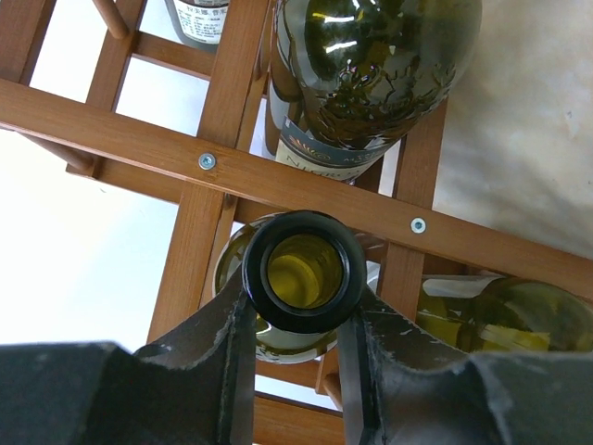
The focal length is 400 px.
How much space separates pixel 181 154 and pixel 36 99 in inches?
2.66

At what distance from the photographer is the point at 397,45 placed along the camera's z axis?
0.123 m

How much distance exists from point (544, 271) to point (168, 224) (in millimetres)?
359

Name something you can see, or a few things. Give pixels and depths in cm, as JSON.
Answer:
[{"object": "wine rack", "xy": [208, 167], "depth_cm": 18.3}, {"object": "green wine bottle", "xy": [304, 271], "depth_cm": 12.5}]

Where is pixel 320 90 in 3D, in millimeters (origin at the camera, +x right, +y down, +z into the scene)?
(9, -48, 145)

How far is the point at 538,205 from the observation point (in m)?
0.234

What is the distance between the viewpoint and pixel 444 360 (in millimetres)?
67

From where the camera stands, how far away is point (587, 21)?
0.509 ft

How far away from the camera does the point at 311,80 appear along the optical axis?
144 millimetres

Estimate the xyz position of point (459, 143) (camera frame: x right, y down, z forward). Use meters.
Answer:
(0.111, -0.054, 0.271)

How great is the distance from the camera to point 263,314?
0.105m

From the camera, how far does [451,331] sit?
0.615 ft

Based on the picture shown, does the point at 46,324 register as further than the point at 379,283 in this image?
Yes

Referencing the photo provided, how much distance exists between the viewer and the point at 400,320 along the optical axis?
0.303ft

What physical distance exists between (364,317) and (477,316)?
111 millimetres

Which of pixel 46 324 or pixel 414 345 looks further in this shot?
pixel 46 324

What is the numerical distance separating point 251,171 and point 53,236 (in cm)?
30.8

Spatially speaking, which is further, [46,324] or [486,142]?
[46,324]
